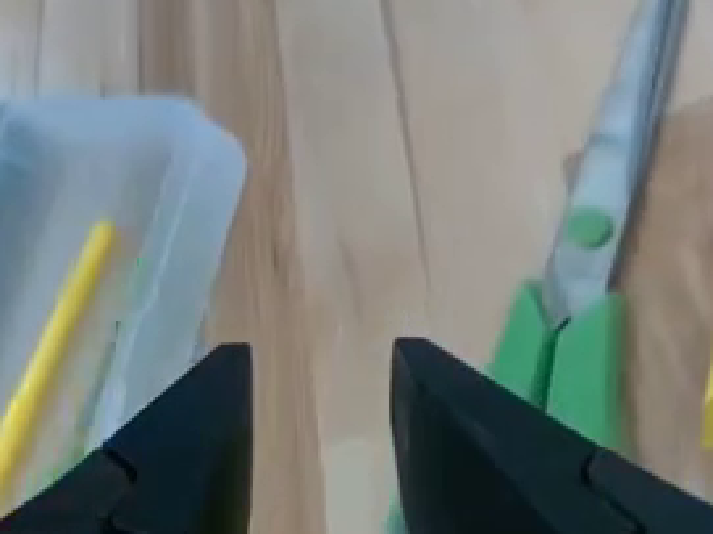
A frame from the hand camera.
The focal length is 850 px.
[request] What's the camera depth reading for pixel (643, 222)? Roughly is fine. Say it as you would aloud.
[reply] Twenty-one centimetres.
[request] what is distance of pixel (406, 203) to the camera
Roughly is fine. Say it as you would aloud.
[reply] Twenty-five centimetres.
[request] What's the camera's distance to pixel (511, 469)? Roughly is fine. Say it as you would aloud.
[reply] Seven centimetres.
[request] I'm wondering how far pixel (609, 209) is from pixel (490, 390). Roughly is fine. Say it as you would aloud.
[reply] Thirteen centimetres.
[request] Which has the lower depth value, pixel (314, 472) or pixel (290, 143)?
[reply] Pixel (314, 472).
